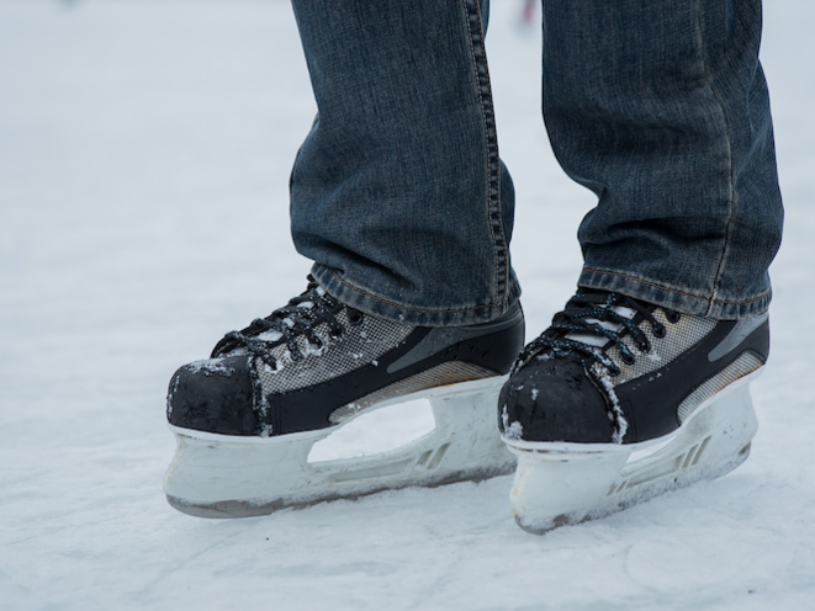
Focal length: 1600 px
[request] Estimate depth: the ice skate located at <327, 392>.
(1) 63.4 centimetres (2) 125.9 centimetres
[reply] 2
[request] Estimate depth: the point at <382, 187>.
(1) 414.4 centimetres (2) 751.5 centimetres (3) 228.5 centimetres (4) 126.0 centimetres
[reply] 4
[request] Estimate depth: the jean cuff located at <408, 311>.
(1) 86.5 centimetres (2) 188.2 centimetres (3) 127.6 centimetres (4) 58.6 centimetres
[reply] 3
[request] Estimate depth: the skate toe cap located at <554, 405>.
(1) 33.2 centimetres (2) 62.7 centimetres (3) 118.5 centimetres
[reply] 3
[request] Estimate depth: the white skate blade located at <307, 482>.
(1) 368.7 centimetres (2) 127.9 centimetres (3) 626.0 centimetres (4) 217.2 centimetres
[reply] 2
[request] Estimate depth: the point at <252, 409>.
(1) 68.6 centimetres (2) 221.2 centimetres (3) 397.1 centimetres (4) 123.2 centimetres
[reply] 4
